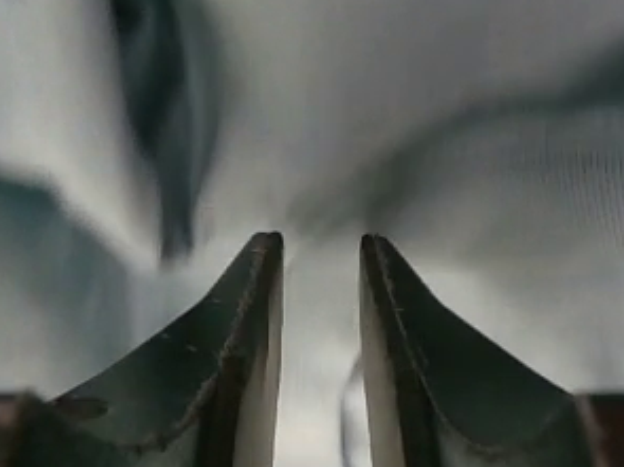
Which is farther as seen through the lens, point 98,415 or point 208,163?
point 208,163

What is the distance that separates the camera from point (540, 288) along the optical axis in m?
0.15

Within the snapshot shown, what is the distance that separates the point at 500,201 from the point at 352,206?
0.087 feet

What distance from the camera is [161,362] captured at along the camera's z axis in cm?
9.2

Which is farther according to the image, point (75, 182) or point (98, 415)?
point (75, 182)

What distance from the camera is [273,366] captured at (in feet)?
0.52

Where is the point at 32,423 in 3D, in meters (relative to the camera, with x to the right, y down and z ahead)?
(-0.014, 0.009, 0.042)

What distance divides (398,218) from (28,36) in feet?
0.24

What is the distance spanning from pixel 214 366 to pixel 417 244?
0.07m

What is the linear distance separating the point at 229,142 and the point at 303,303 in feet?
0.13

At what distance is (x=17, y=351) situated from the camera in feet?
0.59

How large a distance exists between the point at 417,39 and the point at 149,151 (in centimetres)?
5.5

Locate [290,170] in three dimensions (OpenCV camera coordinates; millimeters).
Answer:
(-4, -12, 148)

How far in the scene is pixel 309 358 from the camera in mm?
181

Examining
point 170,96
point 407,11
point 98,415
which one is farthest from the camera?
point 170,96

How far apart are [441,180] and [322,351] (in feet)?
0.17

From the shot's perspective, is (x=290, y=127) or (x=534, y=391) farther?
(x=290, y=127)

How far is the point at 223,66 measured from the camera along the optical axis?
14.0 centimetres

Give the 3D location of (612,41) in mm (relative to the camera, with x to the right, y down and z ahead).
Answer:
(44, -28, 119)

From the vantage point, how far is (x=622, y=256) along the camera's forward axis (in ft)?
0.46

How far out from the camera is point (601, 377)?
0.16 metres

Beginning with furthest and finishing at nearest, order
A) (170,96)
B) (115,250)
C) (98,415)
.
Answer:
1. (115,250)
2. (170,96)
3. (98,415)

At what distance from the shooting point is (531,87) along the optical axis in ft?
0.42
